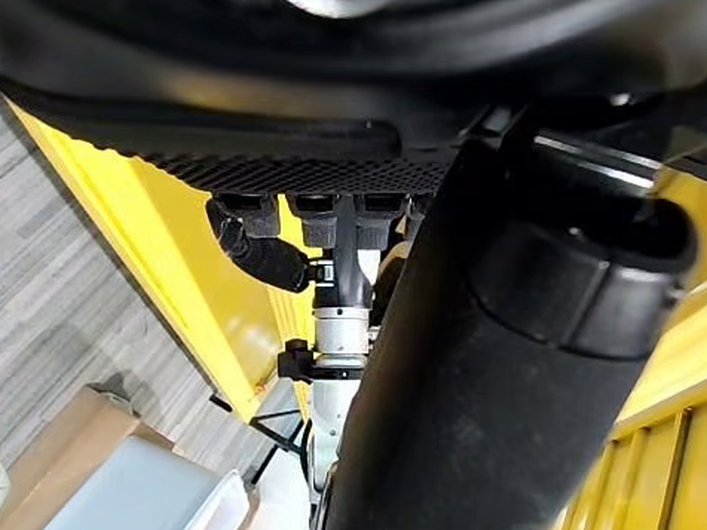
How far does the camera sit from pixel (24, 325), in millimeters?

1030

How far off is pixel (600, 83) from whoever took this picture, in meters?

0.050

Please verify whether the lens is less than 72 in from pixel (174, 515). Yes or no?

yes

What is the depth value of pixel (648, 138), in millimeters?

51

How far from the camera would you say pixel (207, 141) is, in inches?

2.5

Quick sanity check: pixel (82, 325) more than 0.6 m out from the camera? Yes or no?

yes

